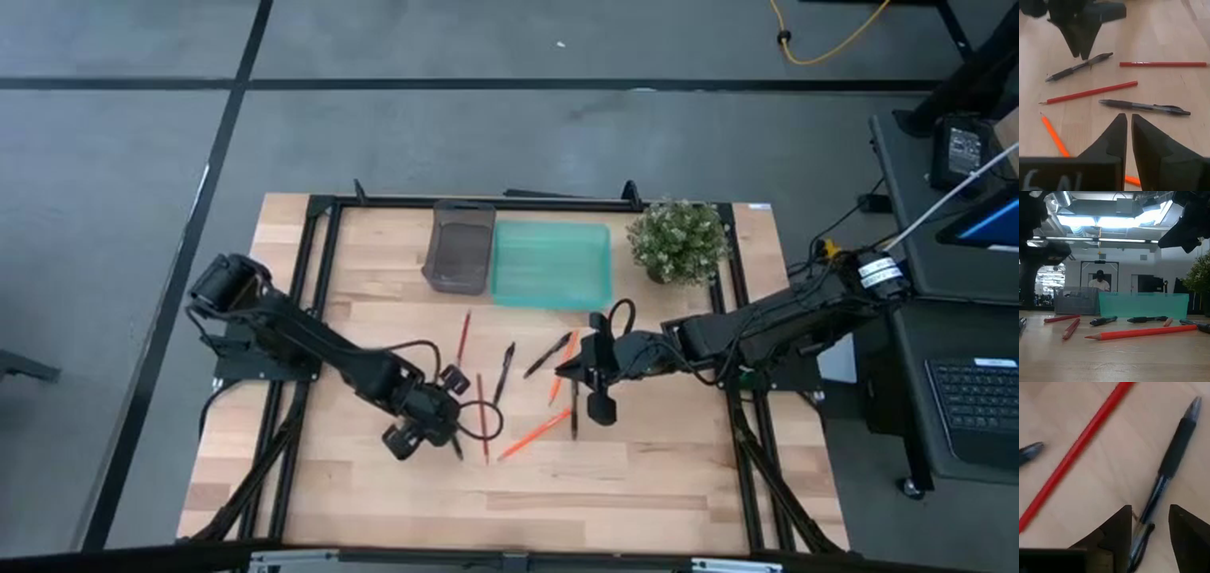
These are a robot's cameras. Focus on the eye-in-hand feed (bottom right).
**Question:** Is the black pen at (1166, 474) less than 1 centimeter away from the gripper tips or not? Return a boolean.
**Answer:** False

